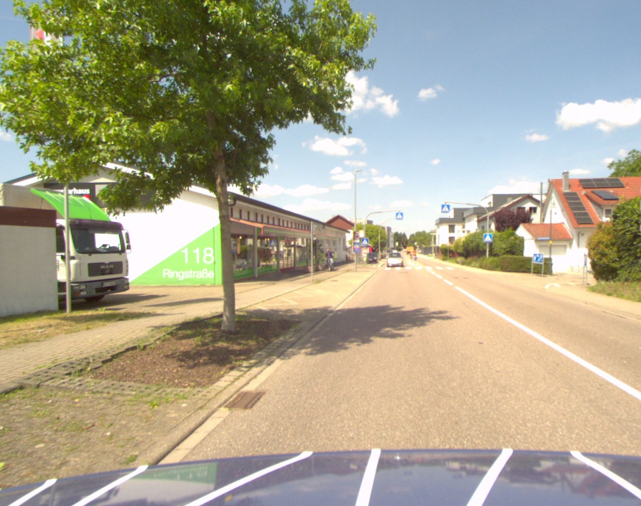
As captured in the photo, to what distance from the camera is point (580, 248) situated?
1099 inches

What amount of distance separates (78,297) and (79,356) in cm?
608

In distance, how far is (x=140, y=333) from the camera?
7921 mm

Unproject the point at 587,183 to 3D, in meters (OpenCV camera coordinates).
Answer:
(24.37, -6.35, 32.03)

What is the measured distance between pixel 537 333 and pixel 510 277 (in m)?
18.3

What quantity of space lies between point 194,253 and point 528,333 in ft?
51.8

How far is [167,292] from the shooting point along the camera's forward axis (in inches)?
682

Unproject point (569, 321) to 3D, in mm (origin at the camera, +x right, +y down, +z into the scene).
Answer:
(6145, 1672, 8729)

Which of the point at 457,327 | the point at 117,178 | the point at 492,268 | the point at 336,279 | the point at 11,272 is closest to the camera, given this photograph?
the point at 117,178

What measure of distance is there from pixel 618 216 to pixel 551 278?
36.2 ft

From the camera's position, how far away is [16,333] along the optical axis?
799 cm

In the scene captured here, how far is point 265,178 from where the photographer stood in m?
8.11

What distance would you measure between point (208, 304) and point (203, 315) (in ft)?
6.77

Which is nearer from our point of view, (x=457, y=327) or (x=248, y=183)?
(x=248, y=183)

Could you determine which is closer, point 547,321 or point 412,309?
point 547,321

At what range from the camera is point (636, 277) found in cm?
1258

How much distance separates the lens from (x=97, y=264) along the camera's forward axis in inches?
483

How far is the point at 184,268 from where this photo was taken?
1970 centimetres

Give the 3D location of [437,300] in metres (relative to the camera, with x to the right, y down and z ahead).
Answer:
(4.02, 1.62, 12.58)

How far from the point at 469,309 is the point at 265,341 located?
617cm

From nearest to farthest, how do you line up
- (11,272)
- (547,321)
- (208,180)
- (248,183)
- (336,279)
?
(208,180) < (248,183) < (547,321) < (11,272) < (336,279)

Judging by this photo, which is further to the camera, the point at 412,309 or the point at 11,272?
the point at 412,309

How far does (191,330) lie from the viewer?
779 cm
